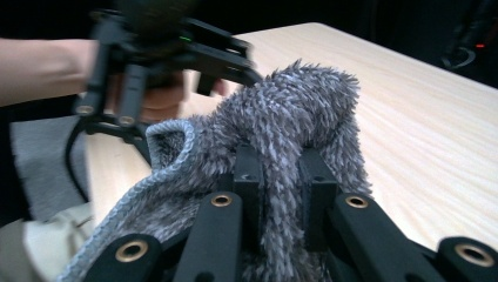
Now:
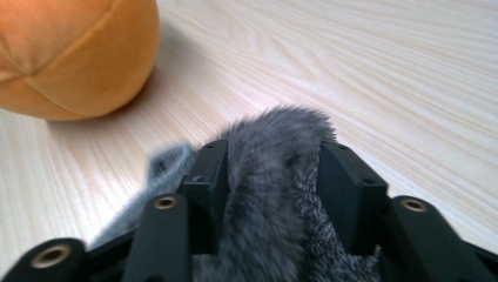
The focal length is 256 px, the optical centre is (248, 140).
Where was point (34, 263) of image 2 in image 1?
on the gripper
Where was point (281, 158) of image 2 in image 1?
moved
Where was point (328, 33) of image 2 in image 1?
[457, 213]
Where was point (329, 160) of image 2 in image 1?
on the gripper
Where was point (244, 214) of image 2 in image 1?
moved
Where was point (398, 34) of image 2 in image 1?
out of view
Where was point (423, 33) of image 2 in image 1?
out of view
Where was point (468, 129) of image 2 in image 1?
out of view
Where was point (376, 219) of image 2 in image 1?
on the gripper
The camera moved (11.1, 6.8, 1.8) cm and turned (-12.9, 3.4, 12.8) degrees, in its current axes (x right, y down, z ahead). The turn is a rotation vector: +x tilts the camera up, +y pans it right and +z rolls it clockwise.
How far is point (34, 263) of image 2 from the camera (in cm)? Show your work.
Match in image 1: it moves with the camera, so can't triangulate
Depth ~ 5.0 cm
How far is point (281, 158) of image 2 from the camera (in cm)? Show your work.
Match in image 1: it moved, so can't triangulate
Depth ~ 9.9 cm
